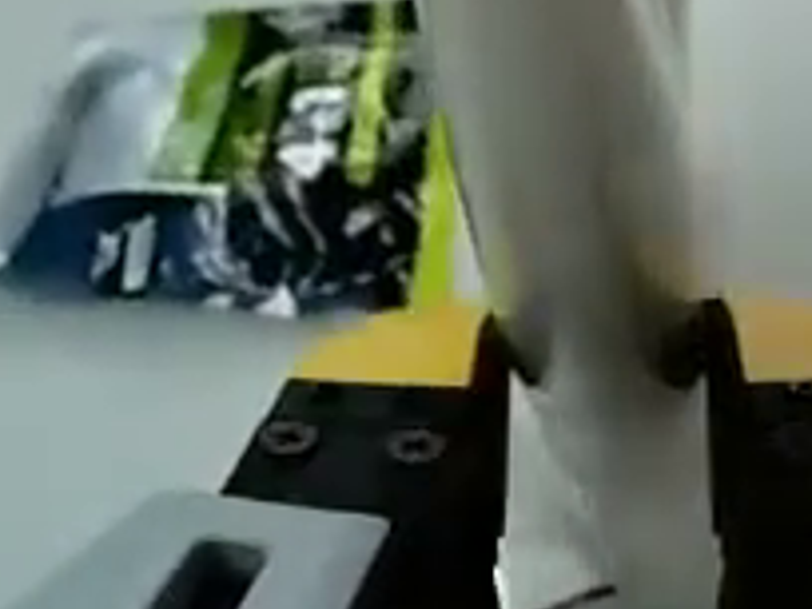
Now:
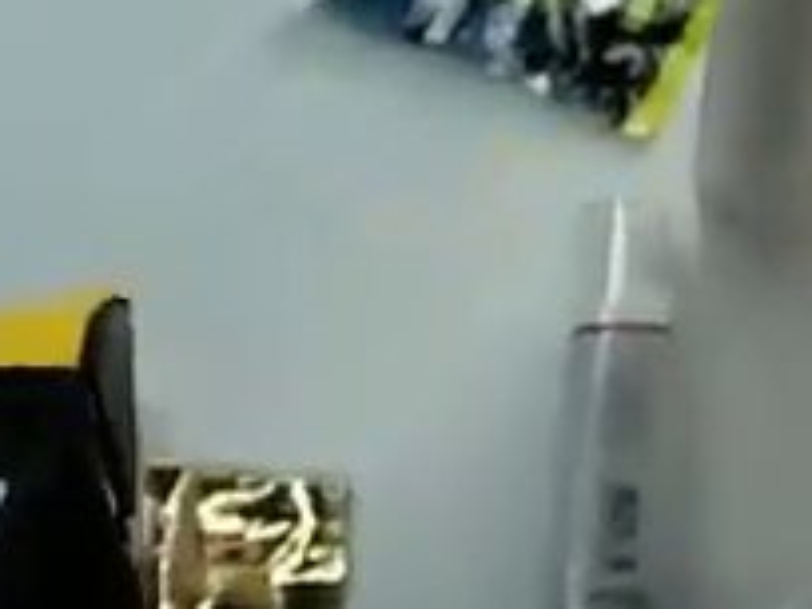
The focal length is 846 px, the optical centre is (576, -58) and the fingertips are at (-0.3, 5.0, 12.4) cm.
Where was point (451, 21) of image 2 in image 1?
[146, 254]
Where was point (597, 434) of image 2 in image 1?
out of view
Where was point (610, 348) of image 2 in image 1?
out of view
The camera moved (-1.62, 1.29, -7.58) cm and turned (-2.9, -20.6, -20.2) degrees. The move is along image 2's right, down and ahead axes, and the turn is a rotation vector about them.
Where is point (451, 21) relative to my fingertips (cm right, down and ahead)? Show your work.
In image 1: (146, 254)
Lens distortion: too large to triangulate
Depth ~ 32.2 cm
Right of the camera = (x - centre x) * depth / focal length = (451 - 576) * 32.2 / 846 = -4.8 cm
Down from the camera = (y - centre y) * depth / focal length = (21 - (-58)) * 32.2 / 846 = 3.0 cm
Offset = (right, down, depth) - fingertips = (-4.8, 3.0, 32.2) - (-0.3, 5.0, 12.4) = (-4.5, -2.0, 19.8) cm
Between the fingers? no
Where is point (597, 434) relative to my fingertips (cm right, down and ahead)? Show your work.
In image 1: out of view, so can't triangulate
Depth ~ 17.9 cm
Right of the camera ~ 0.5 cm
Down from the camera ~ 11.9 cm
Offset = (right, down, depth) - fingertips = (0.5, 11.9, 17.9) - (-0.3, 5.0, 12.4) = (0.8, 6.9, 5.5) cm
Between the fingers? no
